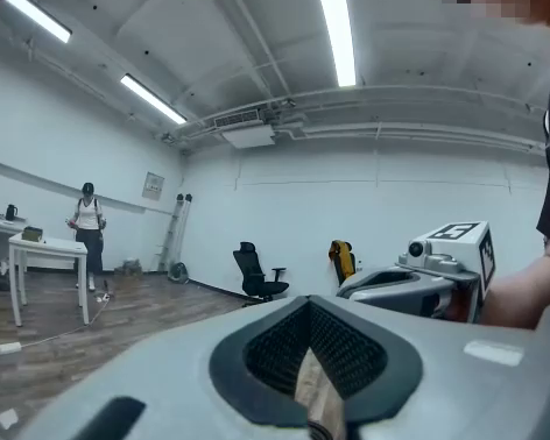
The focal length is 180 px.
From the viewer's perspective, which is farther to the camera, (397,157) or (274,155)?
(274,155)

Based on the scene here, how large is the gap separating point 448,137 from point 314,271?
2.933m

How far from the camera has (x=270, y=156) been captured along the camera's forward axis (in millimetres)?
3334

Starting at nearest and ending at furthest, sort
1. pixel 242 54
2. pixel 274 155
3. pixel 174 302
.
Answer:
pixel 242 54 < pixel 174 302 < pixel 274 155

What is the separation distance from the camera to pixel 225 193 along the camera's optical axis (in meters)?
3.698

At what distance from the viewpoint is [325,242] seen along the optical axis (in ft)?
8.661

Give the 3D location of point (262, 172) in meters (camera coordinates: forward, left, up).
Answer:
(3.359, 0.247, 0.908)

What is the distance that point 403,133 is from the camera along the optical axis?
6.308 ft

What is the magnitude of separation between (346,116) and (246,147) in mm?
1969

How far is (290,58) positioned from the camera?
6.395ft

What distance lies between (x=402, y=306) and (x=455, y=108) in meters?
3.646

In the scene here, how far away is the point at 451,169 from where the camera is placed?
1867 mm

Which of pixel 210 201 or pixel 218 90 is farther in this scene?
pixel 210 201

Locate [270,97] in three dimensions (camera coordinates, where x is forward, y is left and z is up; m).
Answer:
(2.528, 0.122, 1.989)

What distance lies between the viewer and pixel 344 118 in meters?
2.468

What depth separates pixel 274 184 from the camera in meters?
3.204

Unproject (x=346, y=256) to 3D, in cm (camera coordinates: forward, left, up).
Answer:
(214.6, -91.8, -48.7)

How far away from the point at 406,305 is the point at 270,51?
287.0 cm

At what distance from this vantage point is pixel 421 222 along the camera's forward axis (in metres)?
2.034

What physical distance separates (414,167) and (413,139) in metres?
0.442

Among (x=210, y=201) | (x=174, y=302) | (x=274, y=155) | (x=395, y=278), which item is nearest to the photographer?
(x=395, y=278)

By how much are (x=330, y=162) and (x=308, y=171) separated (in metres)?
0.414

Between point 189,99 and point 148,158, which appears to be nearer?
point 189,99
